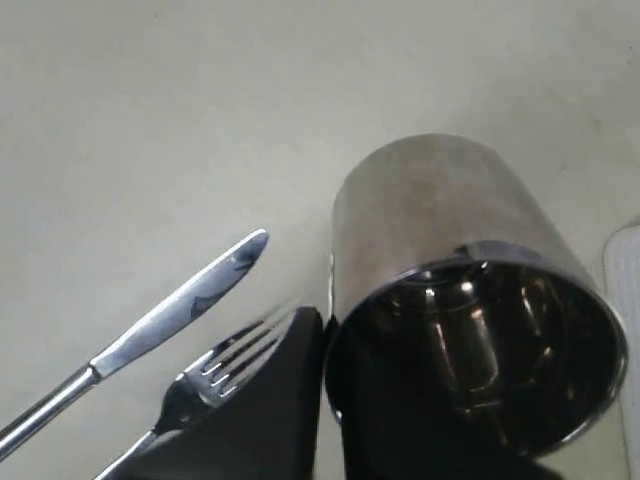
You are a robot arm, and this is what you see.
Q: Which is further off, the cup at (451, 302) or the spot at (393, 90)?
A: spot at (393, 90)
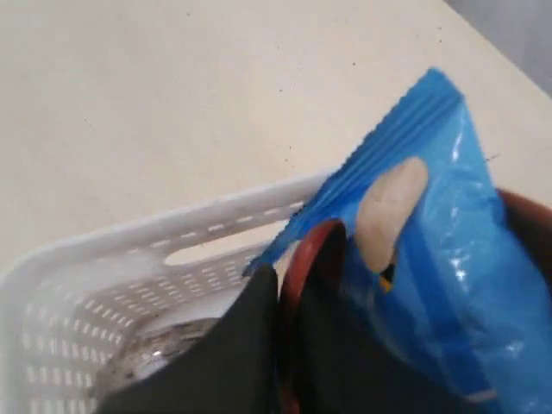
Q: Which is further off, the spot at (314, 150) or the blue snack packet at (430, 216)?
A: spot at (314, 150)
